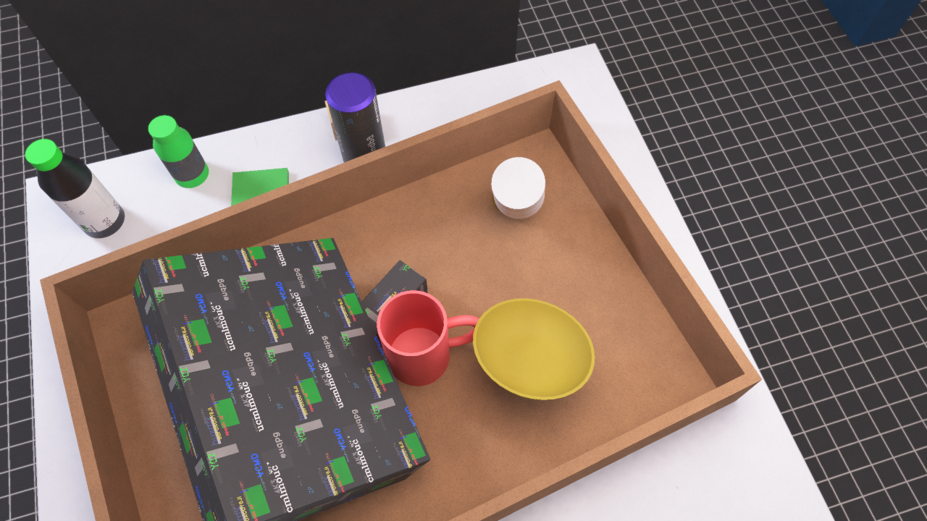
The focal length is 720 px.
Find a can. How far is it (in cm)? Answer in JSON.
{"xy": [355, 115], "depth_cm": 76.5}
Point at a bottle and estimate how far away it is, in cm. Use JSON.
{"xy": [178, 152], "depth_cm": 81.3}
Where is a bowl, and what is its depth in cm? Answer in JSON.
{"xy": [534, 349], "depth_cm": 72.5}
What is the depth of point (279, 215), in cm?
80.5
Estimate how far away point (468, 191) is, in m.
0.86
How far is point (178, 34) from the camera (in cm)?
113.4
